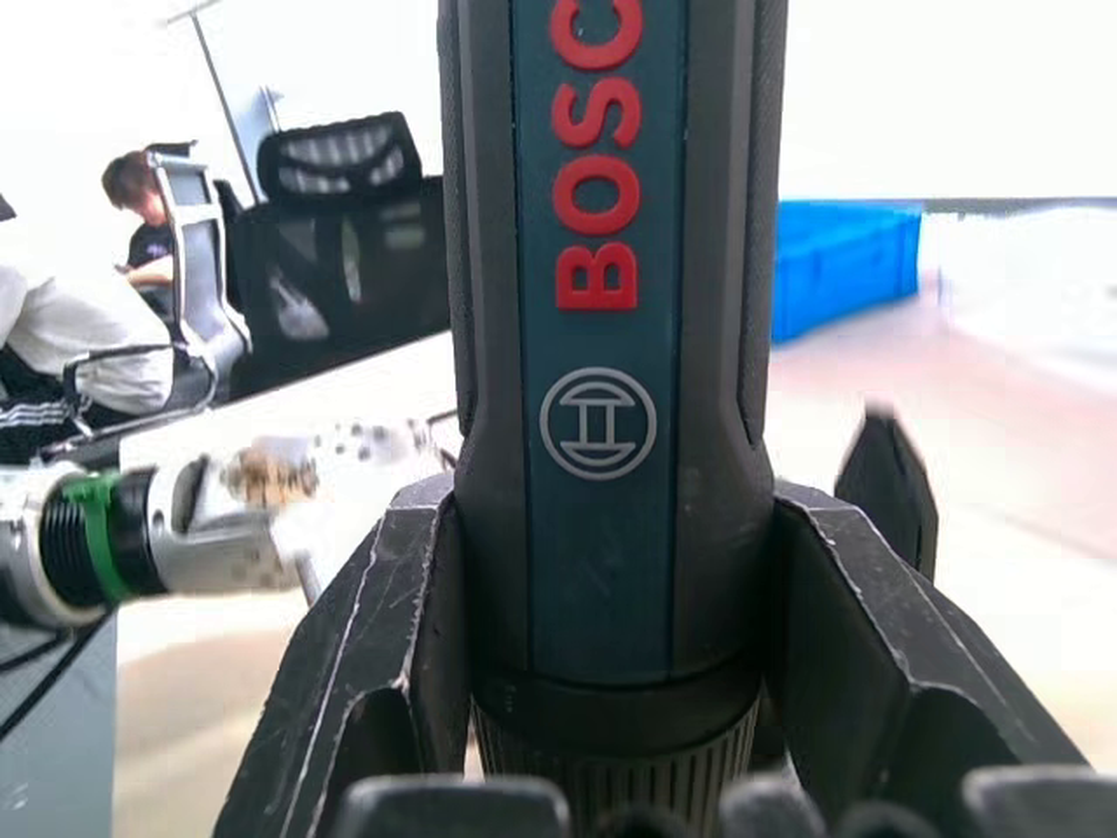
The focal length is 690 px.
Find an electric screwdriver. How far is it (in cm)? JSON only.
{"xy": [611, 130], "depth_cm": 6.1}
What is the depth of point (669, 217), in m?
0.062
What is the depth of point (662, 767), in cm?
7.6
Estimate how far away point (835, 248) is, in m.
0.559
